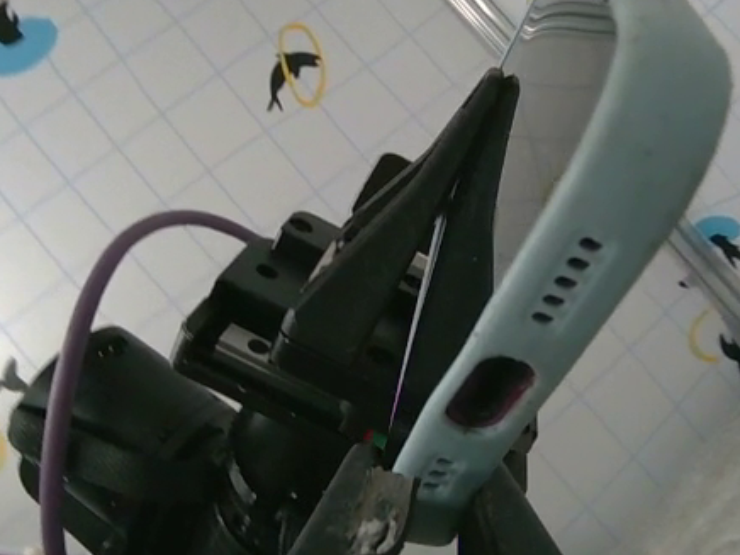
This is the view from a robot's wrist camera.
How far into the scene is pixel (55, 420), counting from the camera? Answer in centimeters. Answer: Pixel (55, 420) appears at a camera distance of 22.2cm.
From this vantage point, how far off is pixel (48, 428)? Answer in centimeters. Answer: In camera coordinates, pixel (48, 428) has a depth of 22.3cm.
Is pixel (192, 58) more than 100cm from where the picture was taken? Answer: no
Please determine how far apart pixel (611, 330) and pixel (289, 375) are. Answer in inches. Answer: The distance from pixel (611, 330) to pixel (289, 375) is 28.8in.
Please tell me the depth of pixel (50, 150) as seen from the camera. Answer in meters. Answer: Pixel (50, 150) lies at roughly 0.781m from the camera.
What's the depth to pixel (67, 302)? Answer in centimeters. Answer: The distance between the lens and pixel (67, 302) is 76.1cm.
